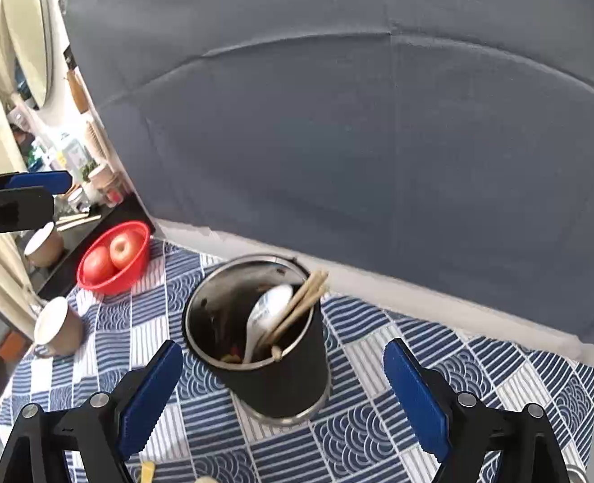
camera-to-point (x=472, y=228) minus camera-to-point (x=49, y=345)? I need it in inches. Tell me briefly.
-1.7 in.
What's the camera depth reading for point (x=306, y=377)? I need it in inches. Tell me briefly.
It's about 8.0 in away.
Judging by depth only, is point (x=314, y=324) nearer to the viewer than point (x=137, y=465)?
Yep.
